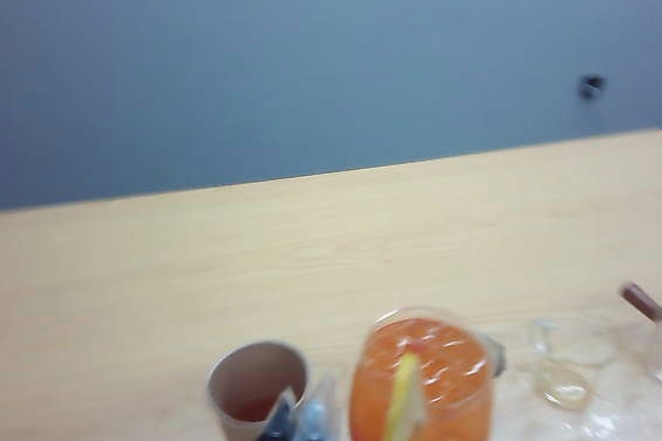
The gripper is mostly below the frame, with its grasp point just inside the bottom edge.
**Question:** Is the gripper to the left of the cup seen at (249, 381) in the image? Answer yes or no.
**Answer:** No

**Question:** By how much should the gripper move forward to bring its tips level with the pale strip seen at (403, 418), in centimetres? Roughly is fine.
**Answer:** Around 10 cm to go.

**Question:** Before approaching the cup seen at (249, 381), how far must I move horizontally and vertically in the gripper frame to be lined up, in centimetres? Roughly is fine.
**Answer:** Aligning the claw with the cup seen at (249, 381) in gripper coordinates takes 7 cm to the left and 24 cm down.

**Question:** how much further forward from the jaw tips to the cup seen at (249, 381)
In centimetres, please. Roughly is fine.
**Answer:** That'd be 24 cm.

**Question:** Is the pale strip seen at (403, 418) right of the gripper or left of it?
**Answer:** Right, that's it.

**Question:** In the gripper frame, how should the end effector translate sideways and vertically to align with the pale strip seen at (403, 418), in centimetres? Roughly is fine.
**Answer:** Move the gripper 3 cm to the right and 12 cm down.

